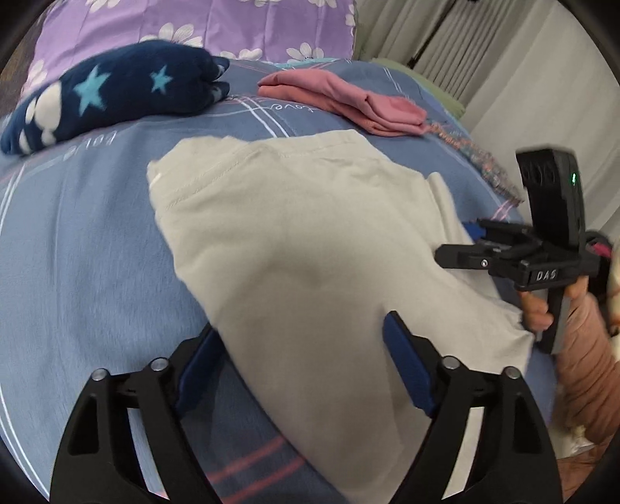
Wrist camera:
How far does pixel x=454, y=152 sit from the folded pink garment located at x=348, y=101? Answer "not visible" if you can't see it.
248 mm
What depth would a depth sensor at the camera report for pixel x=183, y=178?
116 mm
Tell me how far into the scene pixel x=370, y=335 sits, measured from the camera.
111 mm
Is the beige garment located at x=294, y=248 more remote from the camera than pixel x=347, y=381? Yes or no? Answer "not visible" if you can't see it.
yes
